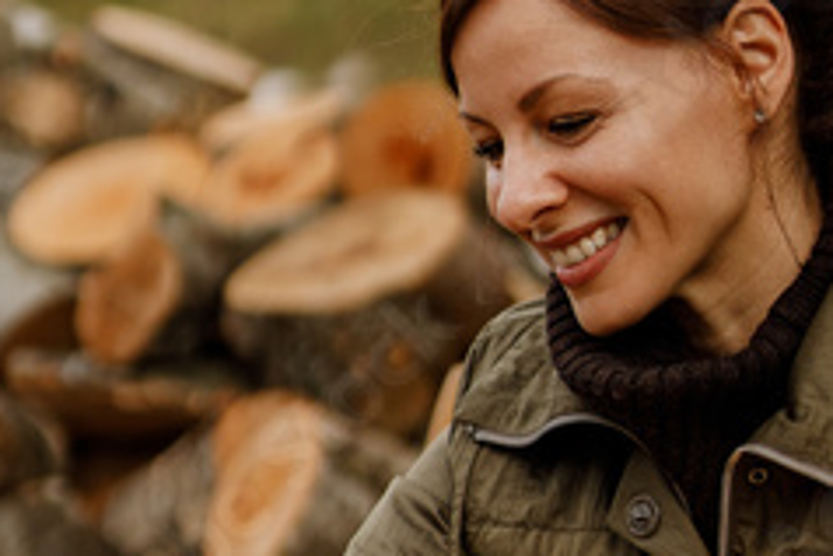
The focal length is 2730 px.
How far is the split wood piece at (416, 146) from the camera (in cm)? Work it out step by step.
Edges: (338, 148), (473, 148)
Actual size ~ 23.3 cm
Size in the image = 473 - 338 = 135 px
Distance = focal length * actual size / size in the image = 2730 * 23.3 / 135 = 471.2 cm
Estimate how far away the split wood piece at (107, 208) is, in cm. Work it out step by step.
Edges: (15, 247), (201, 145)
Actual size ~ 38.1 cm
Size in the image = sqrt((201 - 15)**2 + (247 - 145)**2) = 212 px
Distance = focal length * actual size / size in the image = 2730 * 38.1 / 212 = 490.6 cm
